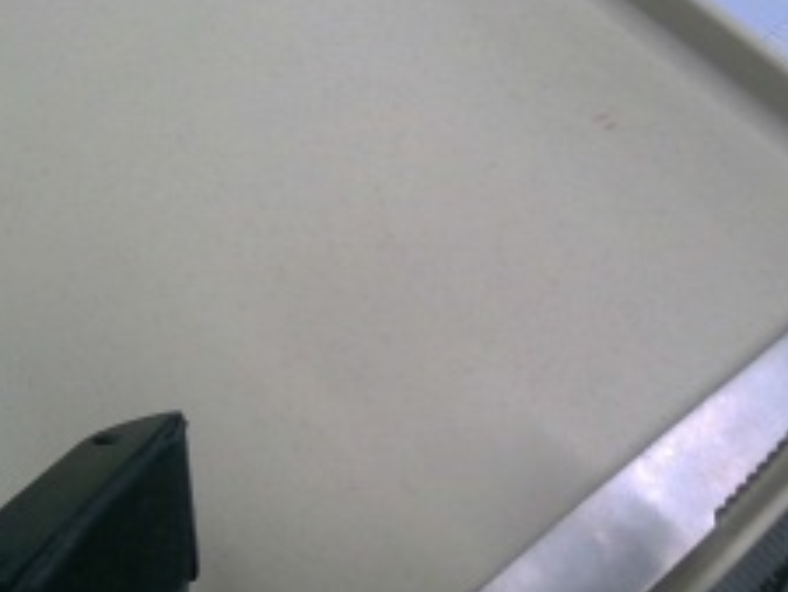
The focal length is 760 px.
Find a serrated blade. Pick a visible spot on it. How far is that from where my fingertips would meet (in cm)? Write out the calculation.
Where the fingertips would meet: pixel (496, 450), depth ≈ 11.2 cm
Serrated blade: pixel (642, 513), depth ≈ 15.2 cm
Forward = object depth - fingertip depth = 15.2 - 11.2 = 4.0 cm
Right of the fingertips ≈ 3.2 cm
Down from the fingertips ≈ 1.5 cm
Distance = sqrt(forward^2 + right^2 + down^2) = sqrt(4.0^2 + 3.2^2 + 1.5^2) = 5.3 cm
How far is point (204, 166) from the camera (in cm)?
18.1
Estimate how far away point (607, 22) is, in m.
0.179
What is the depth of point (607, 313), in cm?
16.4
